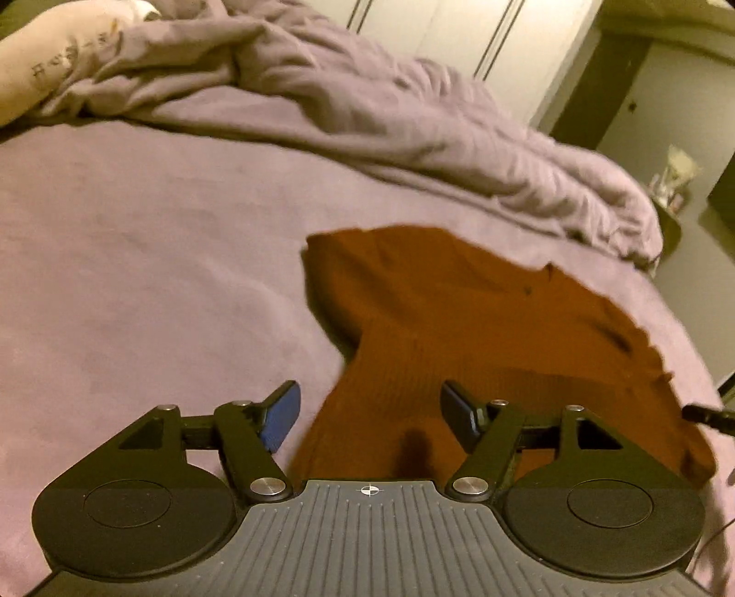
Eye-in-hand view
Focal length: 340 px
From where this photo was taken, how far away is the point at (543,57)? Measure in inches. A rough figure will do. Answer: 59
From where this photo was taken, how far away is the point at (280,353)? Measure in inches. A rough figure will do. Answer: 8
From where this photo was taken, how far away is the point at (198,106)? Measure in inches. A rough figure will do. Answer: 15
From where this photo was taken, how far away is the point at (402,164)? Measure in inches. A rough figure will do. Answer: 19
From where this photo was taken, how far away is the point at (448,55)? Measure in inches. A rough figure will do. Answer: 62
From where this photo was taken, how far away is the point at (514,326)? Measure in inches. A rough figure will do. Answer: 11
